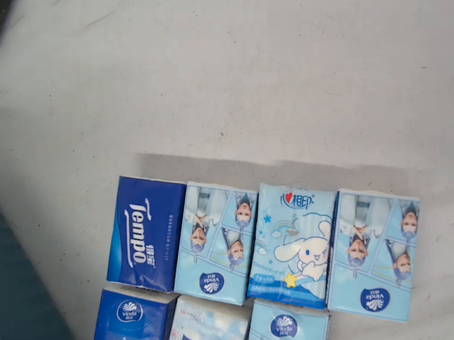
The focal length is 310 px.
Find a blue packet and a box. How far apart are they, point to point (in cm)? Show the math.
Blue packet: pixel (293, 225), depth ≈ 20.0 cm
Box: pixel (376, 219), depth ≈ 19.4 cm
Gap in the image plane ≈ 5.2 cm
Depth gap = 20.0 - 19.4 = 0.6 cm
Distance = √(gap in the image plane² + depth gap²) = √(5.2² + 0.6²) = 5.2 cm
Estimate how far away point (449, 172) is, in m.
0.21
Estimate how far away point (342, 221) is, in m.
0.20
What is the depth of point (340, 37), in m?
0.23
